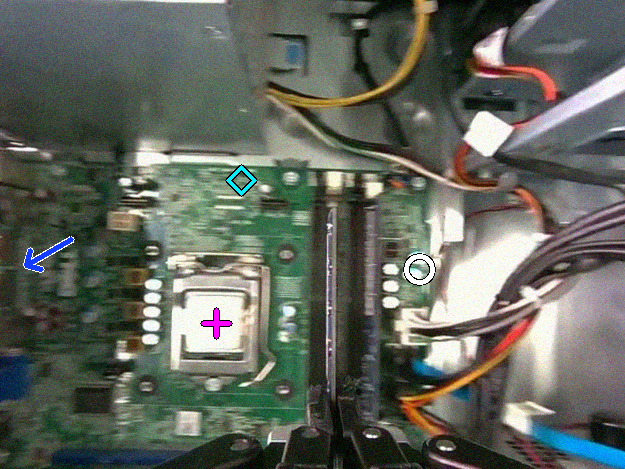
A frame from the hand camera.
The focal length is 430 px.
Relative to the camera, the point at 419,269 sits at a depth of 0.236 m.
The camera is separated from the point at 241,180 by 0.242 m.
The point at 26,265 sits 0.234 m from the camera.
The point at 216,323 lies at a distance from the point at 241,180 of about 0.082 m.
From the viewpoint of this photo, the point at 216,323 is 0.231 m away.
